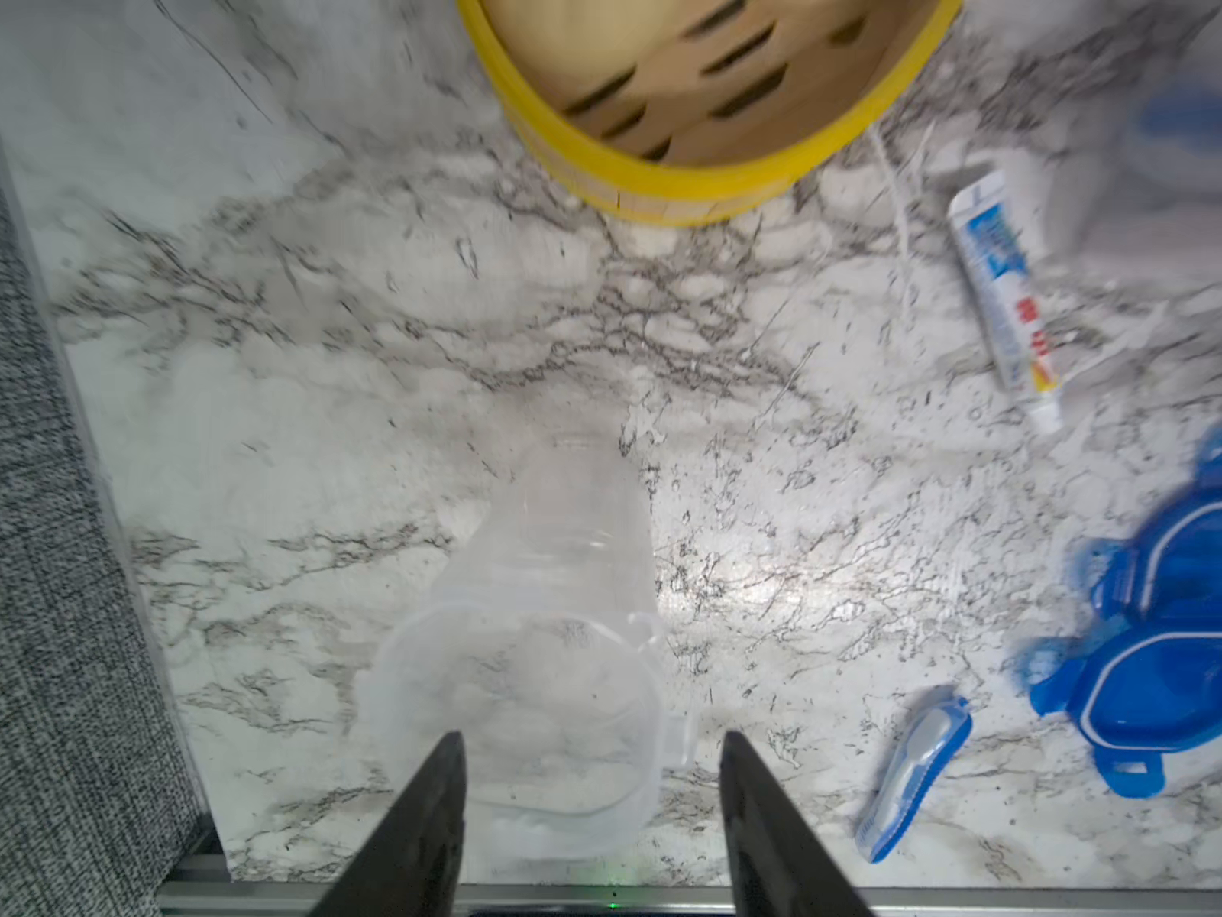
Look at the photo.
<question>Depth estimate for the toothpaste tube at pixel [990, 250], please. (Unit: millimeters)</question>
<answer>207 millimeters.</answer>
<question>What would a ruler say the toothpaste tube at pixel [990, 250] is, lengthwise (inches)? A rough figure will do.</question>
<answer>4 inches.</answer>
